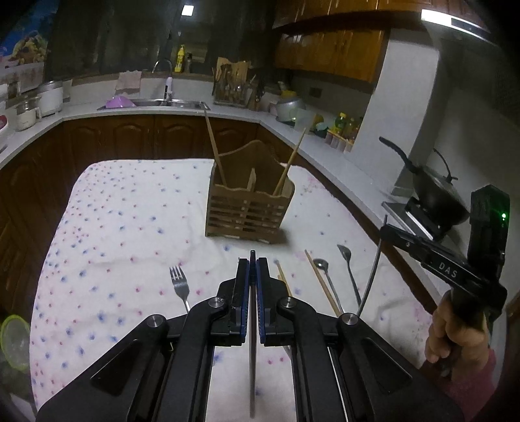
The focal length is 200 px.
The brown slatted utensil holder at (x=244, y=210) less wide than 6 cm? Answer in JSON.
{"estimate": false}
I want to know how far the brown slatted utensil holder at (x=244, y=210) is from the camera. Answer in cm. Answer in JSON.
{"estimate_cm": 35.7}
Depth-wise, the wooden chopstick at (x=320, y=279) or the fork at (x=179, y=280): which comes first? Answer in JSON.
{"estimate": "fork"}
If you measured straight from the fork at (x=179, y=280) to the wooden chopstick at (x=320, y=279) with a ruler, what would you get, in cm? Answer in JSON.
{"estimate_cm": 26.0}
